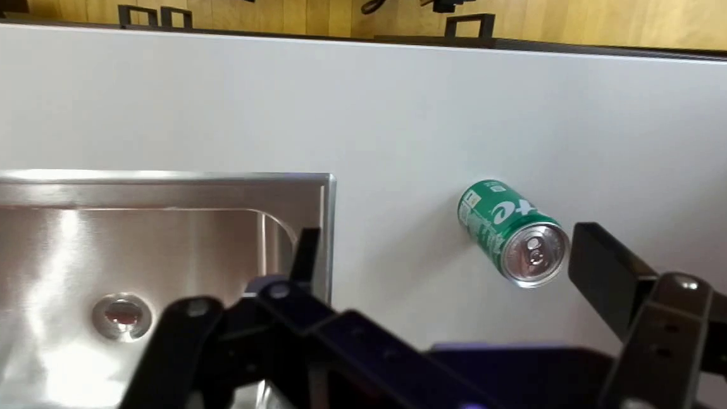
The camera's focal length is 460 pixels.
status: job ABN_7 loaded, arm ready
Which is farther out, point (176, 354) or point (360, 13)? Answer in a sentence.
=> Of point (176, 354) and point (360, 13), the one with the larger depth is point (360, 13).
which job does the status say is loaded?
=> ABN_7
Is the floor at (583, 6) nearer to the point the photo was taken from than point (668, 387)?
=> nope
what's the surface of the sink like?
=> it's shiny, smooth-looking metal with bright reflections on it.
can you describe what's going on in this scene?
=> a dark gripper is reaching in over a pale countertop where a drink can is lying on its side. there's a metal sink with a round drain on the left, and a wooden floor shows along the top edge.
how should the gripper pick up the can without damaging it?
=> close gently around the middle of its body, since thin metal can dent if squeezed too hard.
